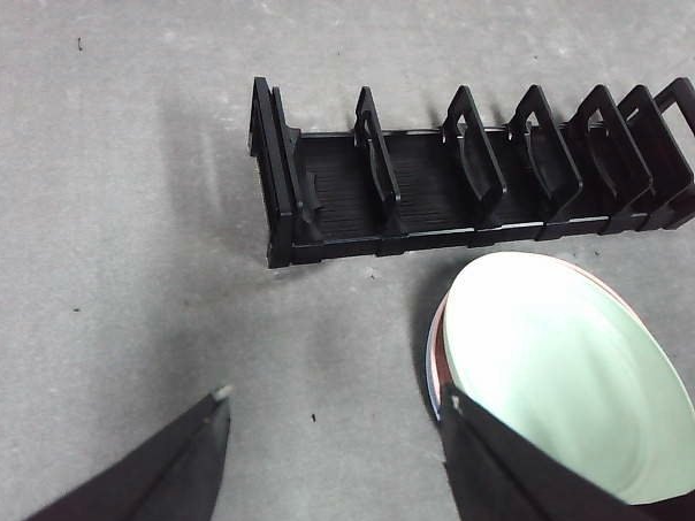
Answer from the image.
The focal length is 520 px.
The lateral shift required before the jaws line up with the black rack at (475,183) is 11.5 cm right.
